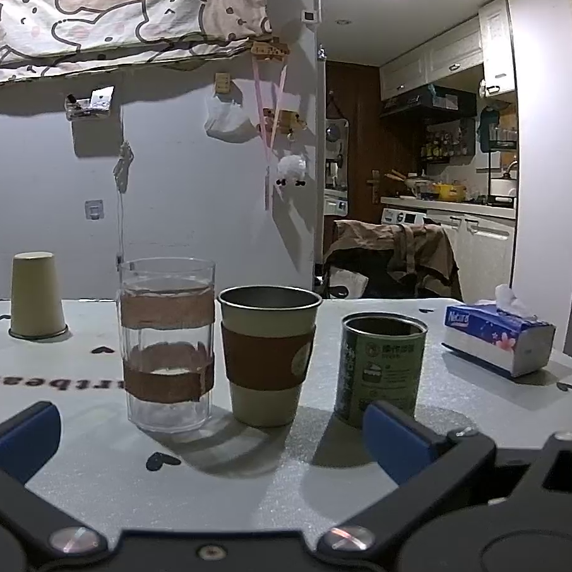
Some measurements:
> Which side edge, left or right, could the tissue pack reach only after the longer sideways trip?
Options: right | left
left
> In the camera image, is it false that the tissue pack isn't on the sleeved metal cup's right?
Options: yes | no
yes
